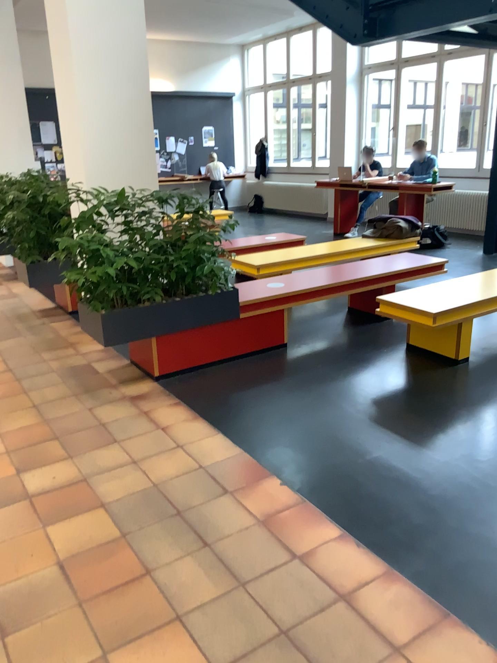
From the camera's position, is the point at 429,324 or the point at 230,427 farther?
the point at 429,324

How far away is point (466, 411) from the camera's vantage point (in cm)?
316

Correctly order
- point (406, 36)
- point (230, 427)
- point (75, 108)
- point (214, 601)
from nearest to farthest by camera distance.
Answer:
point (214, 601), point (230, 427), point (406, 36), point (75, 108)

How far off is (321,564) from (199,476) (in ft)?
2.52

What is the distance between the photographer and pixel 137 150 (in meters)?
4.27

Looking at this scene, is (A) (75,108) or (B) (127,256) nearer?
(B) (127,256)

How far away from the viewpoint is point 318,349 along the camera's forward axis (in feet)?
13.7

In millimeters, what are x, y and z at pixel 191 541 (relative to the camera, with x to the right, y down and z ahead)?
(-219, 849, 2154)

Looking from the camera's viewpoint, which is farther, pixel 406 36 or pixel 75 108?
pixel 75 108

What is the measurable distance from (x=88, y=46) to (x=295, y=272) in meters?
2.26

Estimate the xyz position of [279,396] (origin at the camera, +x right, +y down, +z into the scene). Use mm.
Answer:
(199, 445, 3398)

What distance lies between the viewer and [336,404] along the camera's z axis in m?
3.28

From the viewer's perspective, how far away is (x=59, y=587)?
194 cm

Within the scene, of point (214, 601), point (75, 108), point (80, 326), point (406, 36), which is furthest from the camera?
point (80, 326)

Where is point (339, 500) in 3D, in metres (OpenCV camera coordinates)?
(0.40, 0.77, 2.40)

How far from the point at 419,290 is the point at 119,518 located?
273 cm

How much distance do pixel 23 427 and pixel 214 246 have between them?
64.5 inches

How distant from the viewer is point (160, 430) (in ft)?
9.93

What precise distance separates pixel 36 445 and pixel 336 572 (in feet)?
5.66

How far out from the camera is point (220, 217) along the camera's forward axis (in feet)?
12.4

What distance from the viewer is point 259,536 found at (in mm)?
2174

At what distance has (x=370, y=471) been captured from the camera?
2.60 m

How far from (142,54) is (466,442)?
11.4 feet
